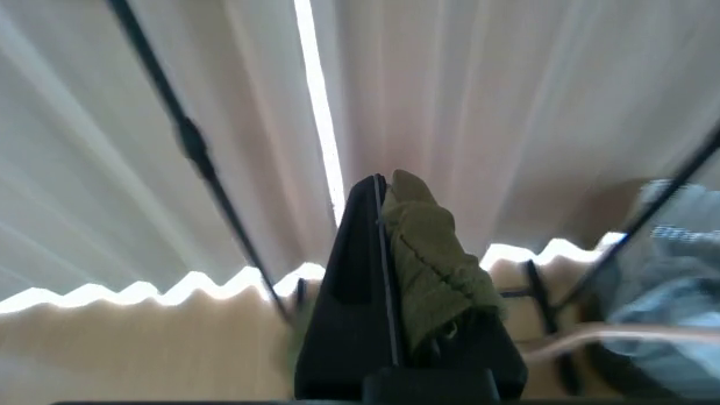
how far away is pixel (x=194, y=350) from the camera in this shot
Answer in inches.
44.3
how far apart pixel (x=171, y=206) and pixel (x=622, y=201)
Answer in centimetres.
113.5
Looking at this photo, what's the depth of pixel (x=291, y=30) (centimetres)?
53.5
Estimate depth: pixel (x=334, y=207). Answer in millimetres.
901
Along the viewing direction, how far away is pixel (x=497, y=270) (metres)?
1.212
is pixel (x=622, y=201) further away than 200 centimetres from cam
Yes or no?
no
